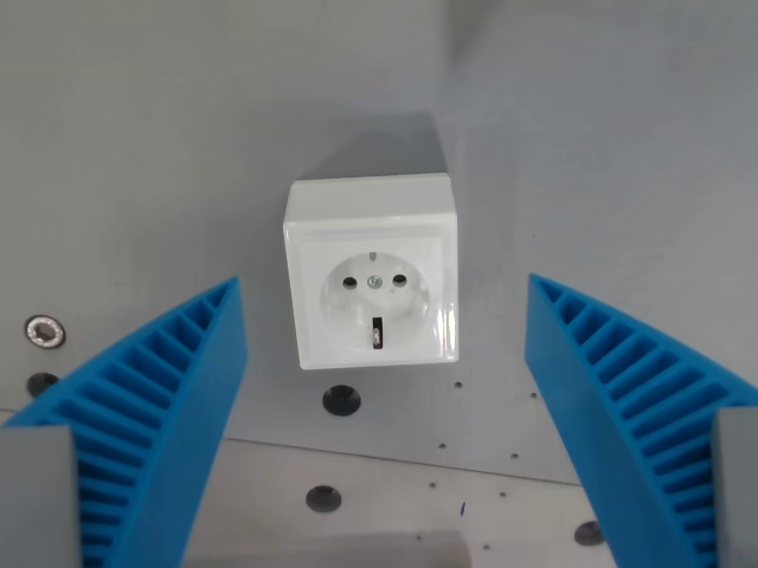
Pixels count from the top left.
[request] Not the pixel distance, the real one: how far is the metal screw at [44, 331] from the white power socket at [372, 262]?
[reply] ~15.7cm
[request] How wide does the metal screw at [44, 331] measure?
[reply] ~1.6cm
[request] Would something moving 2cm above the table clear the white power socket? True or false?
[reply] False
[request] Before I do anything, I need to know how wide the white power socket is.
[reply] ~6.0cm
